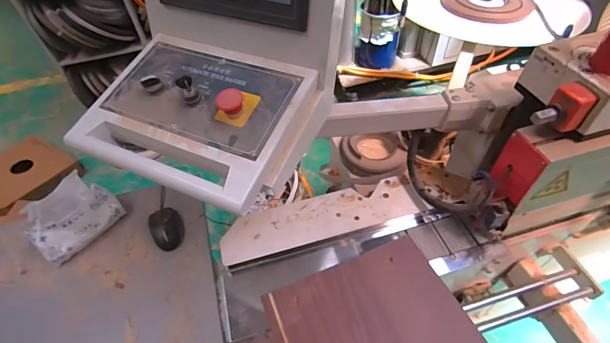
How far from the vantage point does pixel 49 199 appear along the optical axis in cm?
66.7

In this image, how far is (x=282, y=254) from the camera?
0.704 meters

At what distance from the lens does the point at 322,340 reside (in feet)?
1.897

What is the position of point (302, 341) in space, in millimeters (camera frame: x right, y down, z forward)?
(-4, 290, 580)

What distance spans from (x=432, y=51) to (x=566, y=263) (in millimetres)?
1821

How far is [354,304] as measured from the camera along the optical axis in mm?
615

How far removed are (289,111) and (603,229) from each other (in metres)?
0.824

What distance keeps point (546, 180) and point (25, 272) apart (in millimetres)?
1029

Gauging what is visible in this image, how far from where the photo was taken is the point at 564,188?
23.90 inches

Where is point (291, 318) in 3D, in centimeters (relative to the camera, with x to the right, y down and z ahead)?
(-2.4, 26.3, 61.0)

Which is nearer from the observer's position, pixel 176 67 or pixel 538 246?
pixel 176 67

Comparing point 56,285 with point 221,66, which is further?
point 56,285

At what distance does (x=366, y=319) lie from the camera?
1.955 feet

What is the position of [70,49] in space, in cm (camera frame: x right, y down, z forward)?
(-130.5, -67.9, 189.5)

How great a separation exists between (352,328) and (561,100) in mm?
498

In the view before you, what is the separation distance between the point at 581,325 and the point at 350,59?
194.4 centimetres

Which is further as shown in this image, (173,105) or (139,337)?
(139,337)

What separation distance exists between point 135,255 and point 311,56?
55.3 cm

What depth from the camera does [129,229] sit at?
765 mm

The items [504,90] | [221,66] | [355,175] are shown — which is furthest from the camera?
[355,175]

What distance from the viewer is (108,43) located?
194.6 centimetres

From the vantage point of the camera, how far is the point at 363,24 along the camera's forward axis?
2206 mm

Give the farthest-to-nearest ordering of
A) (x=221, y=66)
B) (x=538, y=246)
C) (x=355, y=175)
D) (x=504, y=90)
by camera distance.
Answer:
(x=355, y=175)
(x=538, y=246)
(x=504, y=90)
(x=221, y=66)
